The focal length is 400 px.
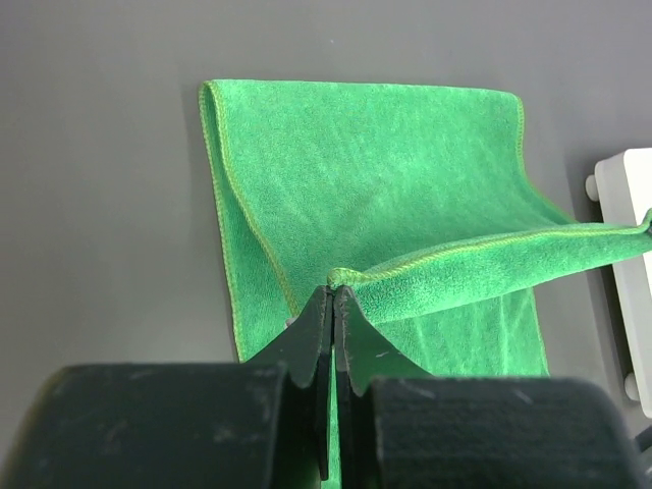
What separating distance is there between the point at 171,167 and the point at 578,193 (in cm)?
42.1

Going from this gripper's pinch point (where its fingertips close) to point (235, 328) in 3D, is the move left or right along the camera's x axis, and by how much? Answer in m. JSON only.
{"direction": "left", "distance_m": 0.063}

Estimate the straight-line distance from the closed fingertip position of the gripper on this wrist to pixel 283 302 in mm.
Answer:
130

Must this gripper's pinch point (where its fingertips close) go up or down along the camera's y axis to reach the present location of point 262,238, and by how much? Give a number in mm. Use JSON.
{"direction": "up", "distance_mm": 23}

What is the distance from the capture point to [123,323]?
0.759ft

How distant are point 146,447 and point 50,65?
275 millimetres

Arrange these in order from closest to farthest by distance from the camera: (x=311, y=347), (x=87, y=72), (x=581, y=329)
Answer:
1. (x=311, y=347)
2. (x=87, y=72)
3. (x=581, y=329)

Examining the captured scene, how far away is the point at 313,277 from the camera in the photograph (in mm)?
275

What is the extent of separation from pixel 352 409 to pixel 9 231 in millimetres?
244

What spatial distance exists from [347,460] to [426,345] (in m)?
0.273

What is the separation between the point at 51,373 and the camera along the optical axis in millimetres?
214

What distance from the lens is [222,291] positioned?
0.259 meters

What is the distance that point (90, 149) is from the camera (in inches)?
9.16

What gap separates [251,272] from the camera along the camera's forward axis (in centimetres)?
26.5

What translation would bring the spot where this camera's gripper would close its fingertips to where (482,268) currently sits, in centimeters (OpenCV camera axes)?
(7.9, -0.7, 6.0)

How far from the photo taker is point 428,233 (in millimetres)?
324

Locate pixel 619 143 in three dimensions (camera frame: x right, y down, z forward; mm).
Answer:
(358, -126, 487)

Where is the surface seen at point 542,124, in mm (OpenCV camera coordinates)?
(227, -129, 424)

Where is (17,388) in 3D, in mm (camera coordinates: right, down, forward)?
(-165, 75, 207)

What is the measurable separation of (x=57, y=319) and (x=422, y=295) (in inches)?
7.76

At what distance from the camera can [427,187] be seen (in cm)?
33.6

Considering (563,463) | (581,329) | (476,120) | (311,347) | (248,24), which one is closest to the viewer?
(563,463)

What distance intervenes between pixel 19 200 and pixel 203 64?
13.9 cm

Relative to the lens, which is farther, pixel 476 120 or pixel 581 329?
pixel 581 329

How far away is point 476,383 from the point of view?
0.033 meters

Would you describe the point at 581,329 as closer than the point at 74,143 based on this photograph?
No

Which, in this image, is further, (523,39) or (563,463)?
(523,39)
